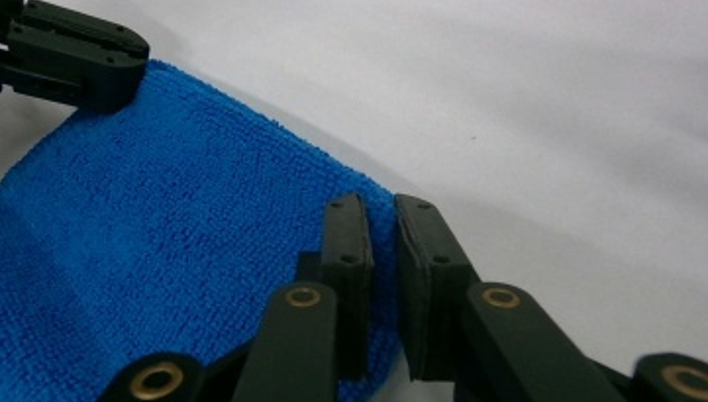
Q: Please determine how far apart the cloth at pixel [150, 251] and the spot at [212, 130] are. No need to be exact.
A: 41 mm
